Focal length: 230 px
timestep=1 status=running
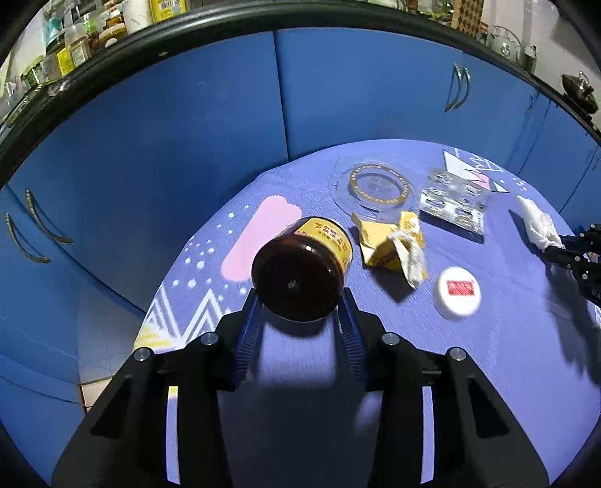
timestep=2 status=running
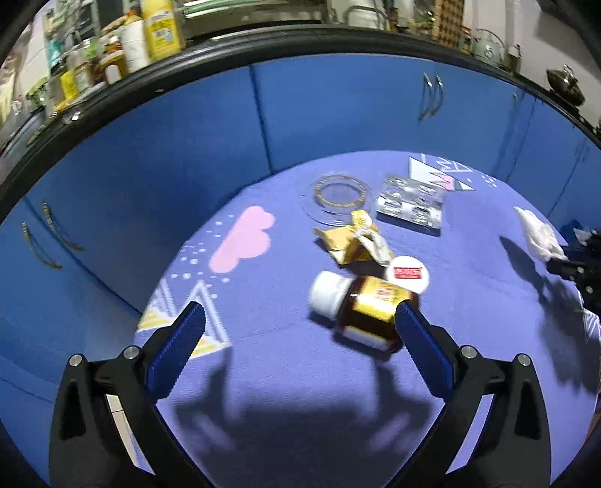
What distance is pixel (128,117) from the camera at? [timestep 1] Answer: 160 millimeters
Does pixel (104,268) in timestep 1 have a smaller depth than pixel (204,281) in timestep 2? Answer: nope
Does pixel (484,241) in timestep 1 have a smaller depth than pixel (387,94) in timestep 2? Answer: yep
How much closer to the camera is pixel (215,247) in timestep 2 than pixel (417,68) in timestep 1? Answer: 34 millimeters
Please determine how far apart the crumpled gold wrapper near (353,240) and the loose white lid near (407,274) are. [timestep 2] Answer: 55 millimeters
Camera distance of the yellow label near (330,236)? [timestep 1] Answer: 113 millimeters
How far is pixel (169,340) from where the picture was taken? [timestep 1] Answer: 132 millimeters
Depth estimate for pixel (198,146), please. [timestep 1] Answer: 229 millimeters
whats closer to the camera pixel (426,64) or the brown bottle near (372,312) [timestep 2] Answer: the brown bottle near (372,312)
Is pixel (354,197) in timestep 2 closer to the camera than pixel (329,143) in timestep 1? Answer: yep
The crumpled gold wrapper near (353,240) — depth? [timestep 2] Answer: 168 millimeters
